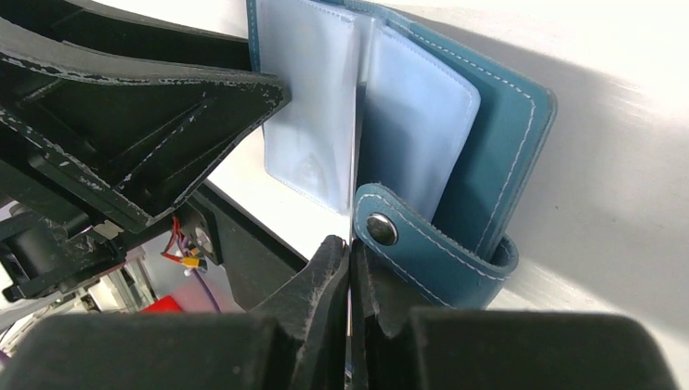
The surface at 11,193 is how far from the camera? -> Roughly 0.138 m.
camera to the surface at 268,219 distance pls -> Roughly 0.293 m.
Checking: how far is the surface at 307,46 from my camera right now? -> Roughly 0.161 m.
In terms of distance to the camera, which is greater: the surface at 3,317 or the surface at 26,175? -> The surface at 3,317.
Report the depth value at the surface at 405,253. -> Roughly 0.112 m.
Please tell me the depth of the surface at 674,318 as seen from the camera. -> Roughly 0.115 m.
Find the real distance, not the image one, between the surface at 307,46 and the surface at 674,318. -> Roughly 0.155 m.
